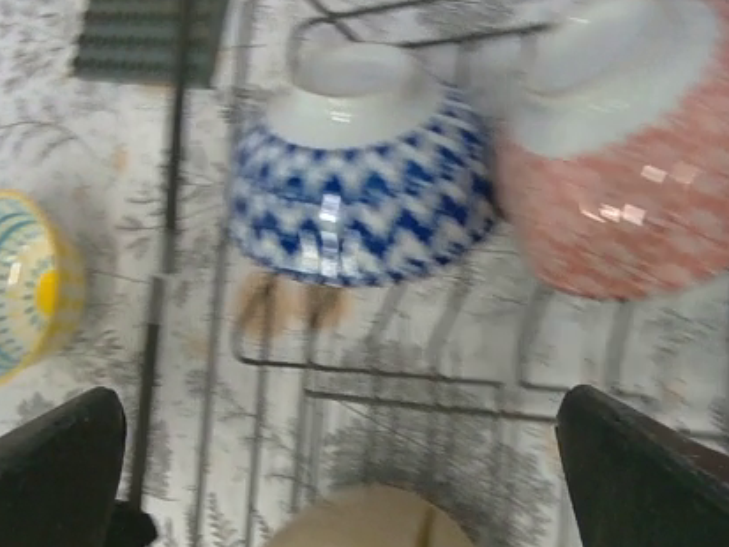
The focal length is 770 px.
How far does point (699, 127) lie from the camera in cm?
22.2

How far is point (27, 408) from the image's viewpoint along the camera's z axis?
51.6 centimetres

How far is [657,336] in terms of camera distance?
1.047 ft

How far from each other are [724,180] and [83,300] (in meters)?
0.385

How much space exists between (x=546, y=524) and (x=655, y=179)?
172 mm

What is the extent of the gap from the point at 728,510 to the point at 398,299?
0.983 ft

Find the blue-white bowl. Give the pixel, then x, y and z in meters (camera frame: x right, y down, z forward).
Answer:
(366, 180), at (0.000, -0.031, 0.264)

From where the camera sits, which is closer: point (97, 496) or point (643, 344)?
point (97, 496)

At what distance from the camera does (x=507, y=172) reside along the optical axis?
0.267 m

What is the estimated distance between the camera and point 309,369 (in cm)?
40.3

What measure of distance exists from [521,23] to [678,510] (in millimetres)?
313

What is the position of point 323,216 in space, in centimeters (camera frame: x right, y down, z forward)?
(-1.4, -1.9, 26.4)

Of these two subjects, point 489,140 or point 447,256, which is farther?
point 489,140

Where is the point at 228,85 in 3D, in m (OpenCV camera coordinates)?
(-0.082, -0.112, 0.460)

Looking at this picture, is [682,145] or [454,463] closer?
[682,145]

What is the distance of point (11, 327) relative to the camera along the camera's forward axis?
19.95 inches

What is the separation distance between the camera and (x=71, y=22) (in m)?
0.546

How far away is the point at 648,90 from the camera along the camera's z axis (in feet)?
0.746

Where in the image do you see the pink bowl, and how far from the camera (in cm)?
[666,143], 22.5 cm
